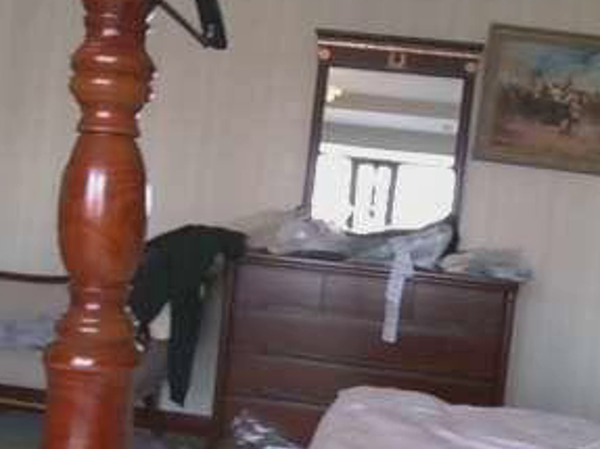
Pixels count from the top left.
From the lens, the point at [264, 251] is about 3378mm away.
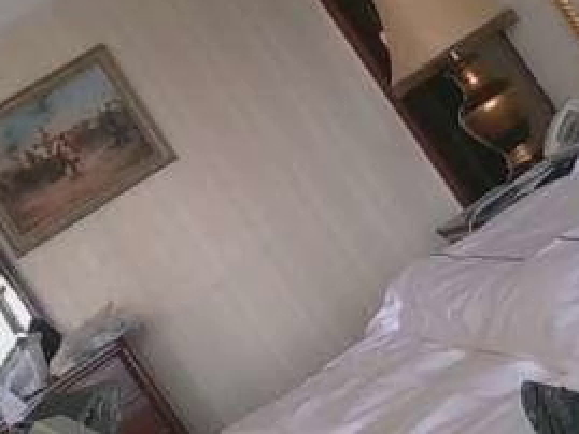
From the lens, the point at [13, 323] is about 3542mm away.
